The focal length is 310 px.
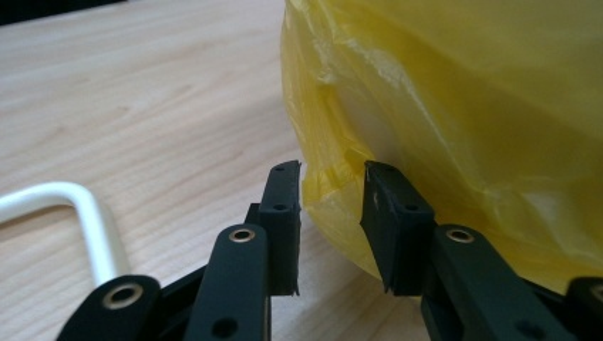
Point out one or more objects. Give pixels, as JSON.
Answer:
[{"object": "yellow bag", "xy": [455, 128]}]

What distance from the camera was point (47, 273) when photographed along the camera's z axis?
0.139 metres

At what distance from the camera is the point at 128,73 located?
261 mm

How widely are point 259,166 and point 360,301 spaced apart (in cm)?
9.3

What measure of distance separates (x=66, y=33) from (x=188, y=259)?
0.319 m

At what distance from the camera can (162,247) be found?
0.147 meters

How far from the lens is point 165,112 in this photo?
0.221 m

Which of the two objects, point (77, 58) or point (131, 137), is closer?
point (131, 137)

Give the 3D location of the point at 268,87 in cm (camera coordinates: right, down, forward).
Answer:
(-2.7, -6.6, 24.0)

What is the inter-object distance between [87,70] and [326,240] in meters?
0.260

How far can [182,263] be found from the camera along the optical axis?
0.464 ft

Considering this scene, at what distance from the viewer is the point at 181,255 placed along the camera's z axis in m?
0.144

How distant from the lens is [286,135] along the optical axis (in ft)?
0.660

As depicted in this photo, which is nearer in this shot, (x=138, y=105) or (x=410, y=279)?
(x=410, y=279)

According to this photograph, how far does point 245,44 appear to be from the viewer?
292 millimetres

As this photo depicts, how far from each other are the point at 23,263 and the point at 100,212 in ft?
0.137

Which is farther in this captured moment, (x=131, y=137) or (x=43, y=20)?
(x=43, y=20)

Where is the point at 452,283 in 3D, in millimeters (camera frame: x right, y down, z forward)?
(30, 22, 61)
